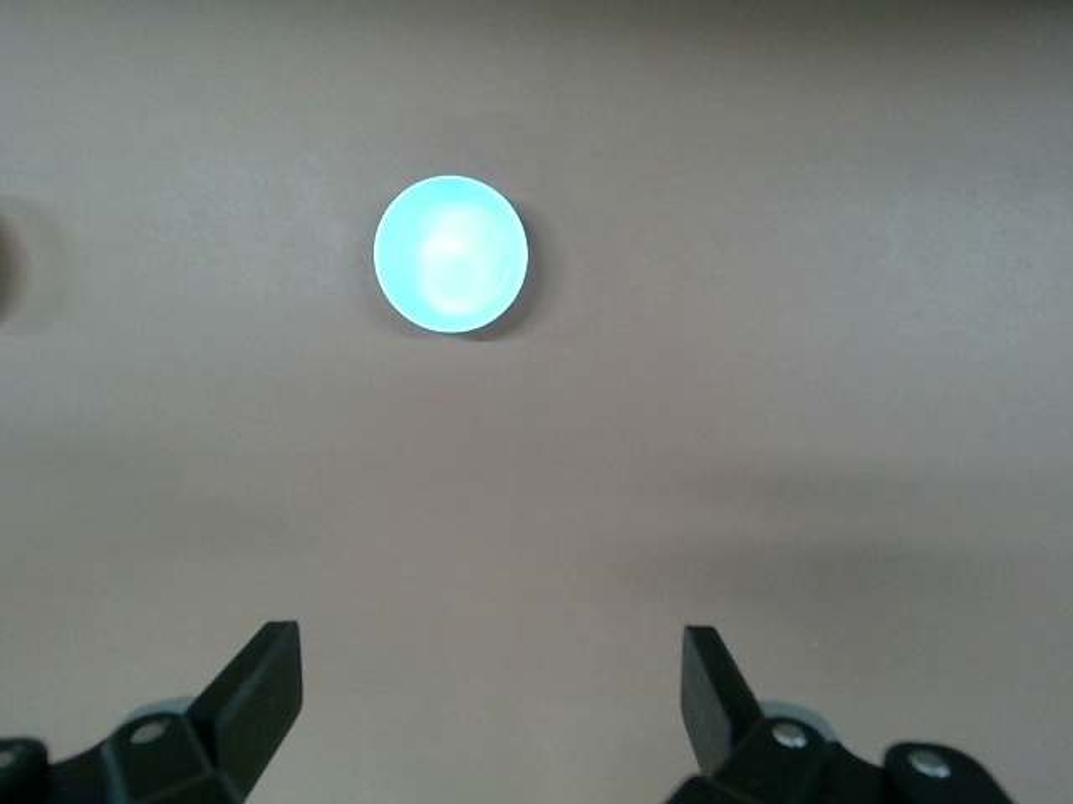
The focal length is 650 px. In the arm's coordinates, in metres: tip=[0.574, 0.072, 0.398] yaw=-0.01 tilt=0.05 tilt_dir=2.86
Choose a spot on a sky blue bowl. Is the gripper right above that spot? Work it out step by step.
Sky blue bowl: pixel (448, 250)
Going straight down, the gripper lands at: (544, 425)
Offset right in the picture ≈ -0.077 m
Offset up in the picture ≈ 0.149 m
Picture right, in the arm's axes = (cos(yaw), sin(yaw)) = (cos(-0.01), sin(-0.01)) = (1.000, -0.010)
Picture up, in the arm's axes = (-sin(yaw), cos(yaw)) = (0.010, 1.000)
Move = offset right × picture right + offset up × picture up = -0.077 × (1.000, -0.010) + 0.149 × (0.010, 1.000) = (-0.076, 0.150) m
New position = tip + move = (0.574, 0.072) + (-0.076, 0.150) = (0.498, 0.222) m
Length of the move = √((-0.076)² + 0.150²) = 0.168 m
Lined up (within 0.02 m)? 0.168 ≥ 0.02, so no
